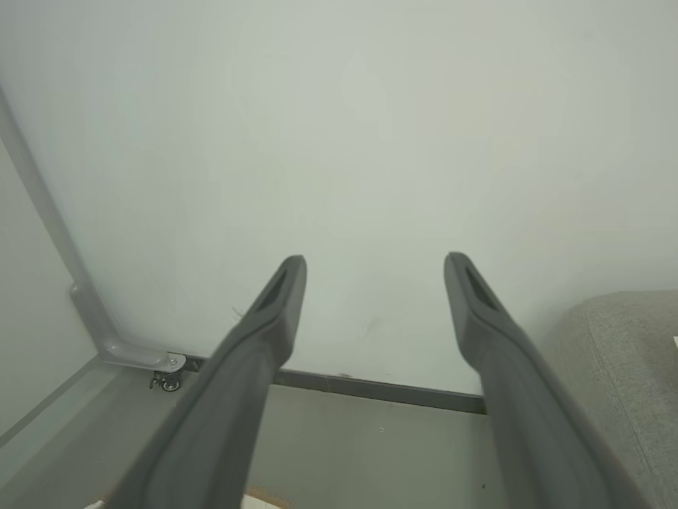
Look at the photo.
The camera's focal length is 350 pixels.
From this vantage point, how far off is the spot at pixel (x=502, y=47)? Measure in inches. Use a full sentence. Looking through the camera, the spot at pixel (x=502, y=47) is about 13.7 in away.
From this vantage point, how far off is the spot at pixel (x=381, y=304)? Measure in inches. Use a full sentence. Looking through the camera, the spot at pixel (x=381, y=304) is about 22.2 in away.
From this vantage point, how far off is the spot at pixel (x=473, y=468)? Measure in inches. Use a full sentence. Looking through the camera, the spot at pixel (x=473, y=468) is about 21.4 in away.
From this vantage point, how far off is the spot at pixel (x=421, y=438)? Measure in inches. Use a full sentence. Looking through the camera, the spot at pixel (x=421, y=438) is about 23.6 in away.
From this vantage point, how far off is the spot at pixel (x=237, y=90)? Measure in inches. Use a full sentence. Looking through the camera, the spot at pixel (x=237, y=90) is about 18.1 in away.
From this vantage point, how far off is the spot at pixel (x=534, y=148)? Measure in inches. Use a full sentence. Looking through the camera, the spot at pixel (x=534, y=148) is about 15.1 in away.
